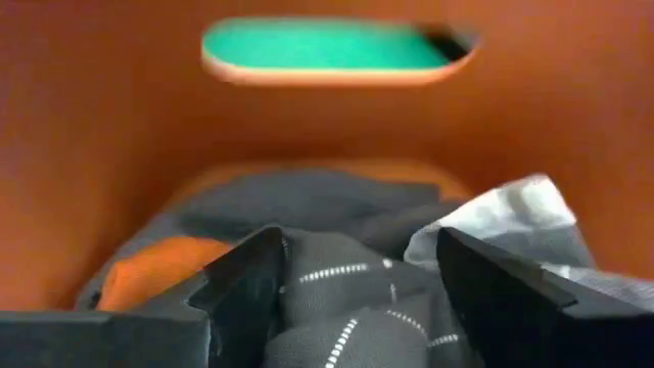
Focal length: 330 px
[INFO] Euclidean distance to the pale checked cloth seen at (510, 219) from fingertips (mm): 48
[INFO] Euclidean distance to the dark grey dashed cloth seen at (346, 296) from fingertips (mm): 26
